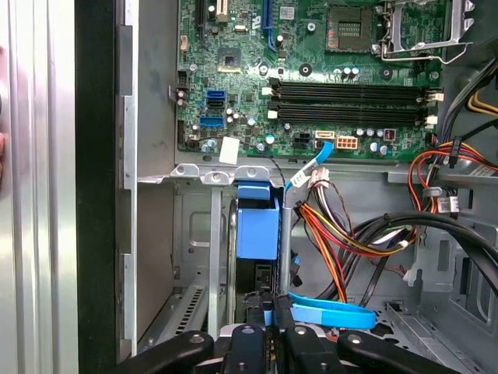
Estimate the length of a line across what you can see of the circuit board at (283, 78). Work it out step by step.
Actual size ~ 24.7 cm
Edges: (178, 76), (439, 81)
Apparent size = sqrt((439 - 178)**2 + (81 - 76)**2) = 261 px
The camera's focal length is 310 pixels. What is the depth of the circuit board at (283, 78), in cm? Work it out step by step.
Depth = focal length * actual size / apparent size = 310 * 24.7 / 261 = 29.3 cm
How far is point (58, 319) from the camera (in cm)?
34.0
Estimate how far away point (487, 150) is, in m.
0.301
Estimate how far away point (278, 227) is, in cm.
16.3
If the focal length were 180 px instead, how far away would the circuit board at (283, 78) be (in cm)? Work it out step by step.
Depth = focal length * actual size / apparent size = 180 * 24.7 / 261 = 17.0 cm
